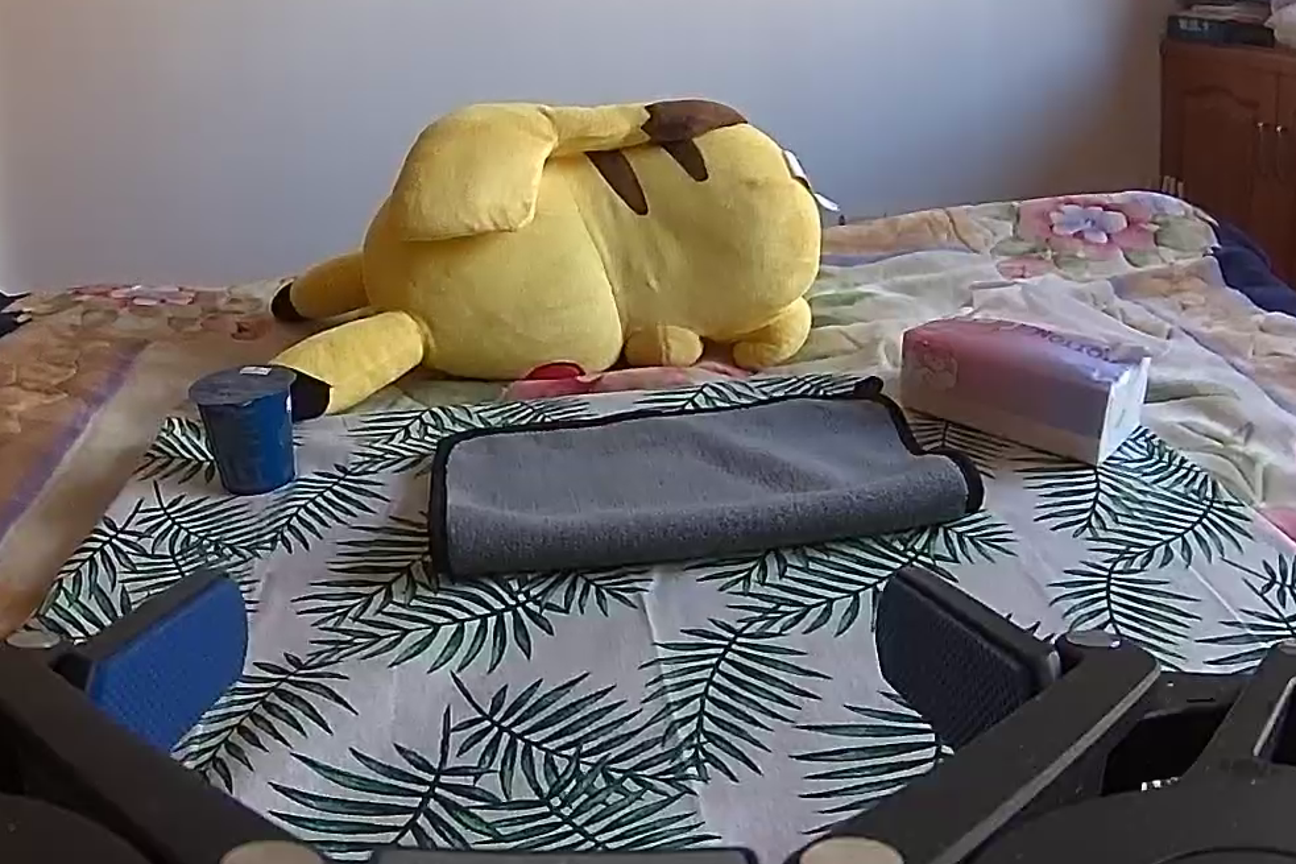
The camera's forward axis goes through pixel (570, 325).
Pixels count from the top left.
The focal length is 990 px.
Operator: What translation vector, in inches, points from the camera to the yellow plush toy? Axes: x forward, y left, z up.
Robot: [30.1, 1.1, 3.5]
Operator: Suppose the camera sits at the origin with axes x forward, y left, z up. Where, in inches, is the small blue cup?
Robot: [22.4, 7.6, -1.5]
